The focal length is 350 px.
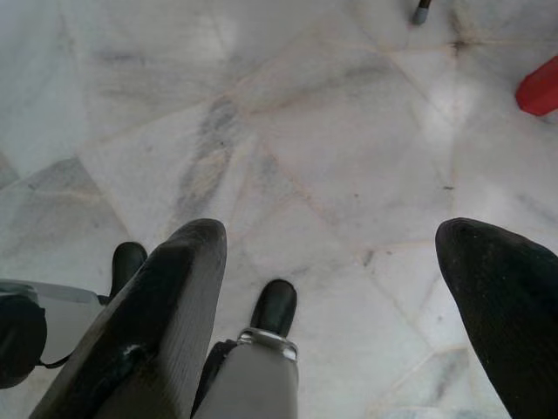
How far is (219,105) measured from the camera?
0.713 meters

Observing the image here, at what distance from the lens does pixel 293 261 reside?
2.184 feet

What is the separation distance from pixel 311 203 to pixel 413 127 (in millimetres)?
248

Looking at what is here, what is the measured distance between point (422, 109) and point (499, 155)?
170 mm

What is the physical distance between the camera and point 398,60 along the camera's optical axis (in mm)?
701

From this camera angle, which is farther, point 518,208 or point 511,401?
point 518,208

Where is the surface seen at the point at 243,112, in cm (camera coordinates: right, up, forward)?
(-6.8, 18.4, 70.7)

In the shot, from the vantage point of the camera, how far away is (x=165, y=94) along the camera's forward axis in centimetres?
72.6

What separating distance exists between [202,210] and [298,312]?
0.266m

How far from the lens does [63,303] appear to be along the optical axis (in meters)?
0.365

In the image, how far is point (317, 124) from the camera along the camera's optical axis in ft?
2.279

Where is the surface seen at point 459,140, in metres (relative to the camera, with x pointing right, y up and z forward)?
(0.351, 0.124, 0.680)

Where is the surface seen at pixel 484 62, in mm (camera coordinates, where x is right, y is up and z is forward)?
(407, 279, 695)

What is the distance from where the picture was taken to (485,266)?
78 millimetres

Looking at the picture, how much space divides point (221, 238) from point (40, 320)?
329 mm

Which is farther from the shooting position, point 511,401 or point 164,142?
point 164,142

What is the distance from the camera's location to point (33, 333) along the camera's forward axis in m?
0.325

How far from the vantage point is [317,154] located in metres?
0.688

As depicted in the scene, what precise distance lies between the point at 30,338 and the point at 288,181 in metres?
0.468

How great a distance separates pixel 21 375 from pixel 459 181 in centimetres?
70.2

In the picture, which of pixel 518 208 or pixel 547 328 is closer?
pixel 547 328
